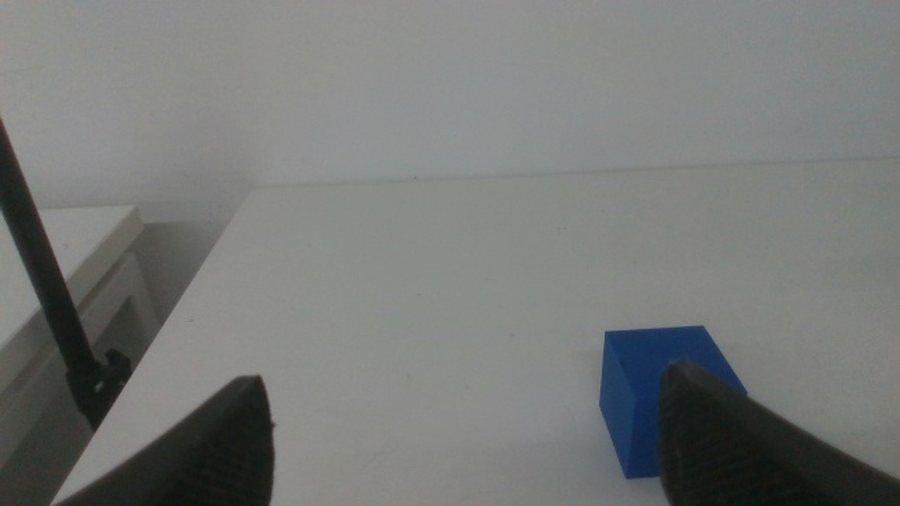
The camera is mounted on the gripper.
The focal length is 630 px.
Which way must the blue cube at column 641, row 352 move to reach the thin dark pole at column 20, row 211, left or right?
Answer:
Left.
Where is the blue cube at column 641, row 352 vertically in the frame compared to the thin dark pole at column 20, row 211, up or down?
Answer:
Down.
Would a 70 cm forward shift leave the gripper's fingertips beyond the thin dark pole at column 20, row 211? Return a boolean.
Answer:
True
